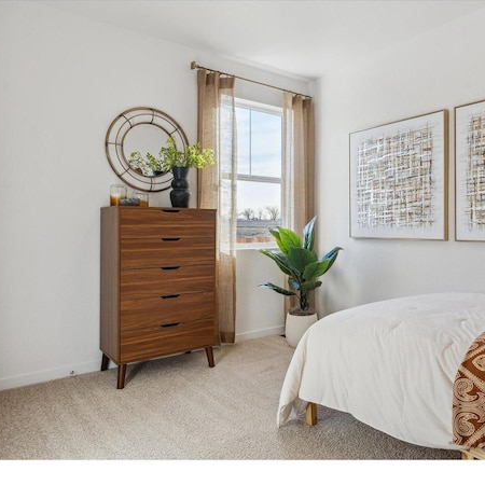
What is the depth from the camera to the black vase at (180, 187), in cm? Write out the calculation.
Edge pixels: (179, 166), (179, 208)
Physical span across the line of sight ≈ 30.7 cm
Span in the image = 208 − 166 = 42 px
Focal length ≈ 430 px
Distance from the camera = focal length × physical span ÷ span in the image = 430 × 30.7 ÷ 42 = 314.3 cm
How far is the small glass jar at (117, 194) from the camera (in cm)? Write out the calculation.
Edge pixels: (117, 183), (117, 205)
Physical span across the line of sight ≈ 15.3 cm
Span in the image = 205 − 183 = 22 px
Distance from the camera = focal length × physical span ÷ span in the image = 430 × 15.3 ÷ 22 = 299.0 cm
